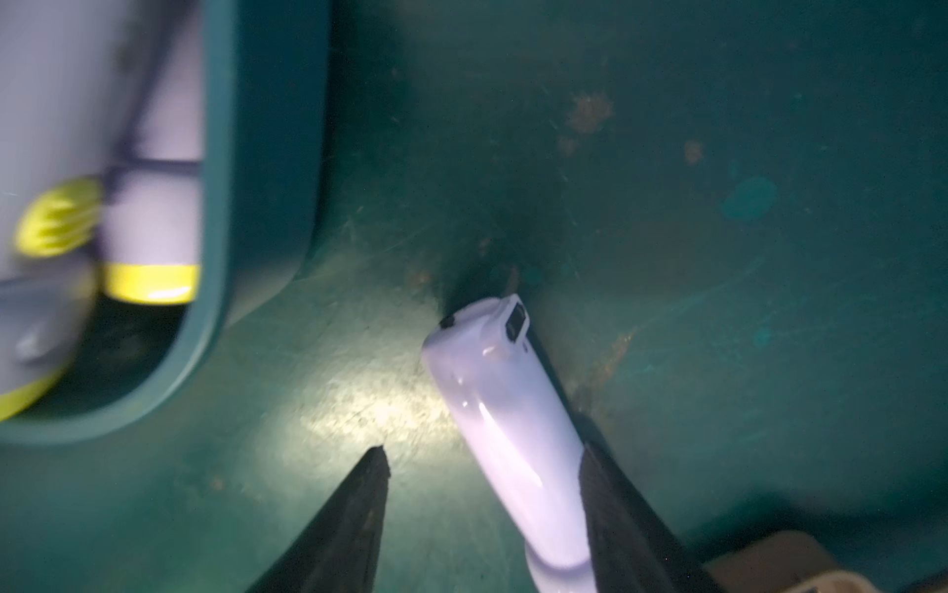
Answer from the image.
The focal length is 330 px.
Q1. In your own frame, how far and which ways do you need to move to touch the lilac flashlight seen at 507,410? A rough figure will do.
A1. It's 1 cm right, 0 cm up and 2 cm forward.

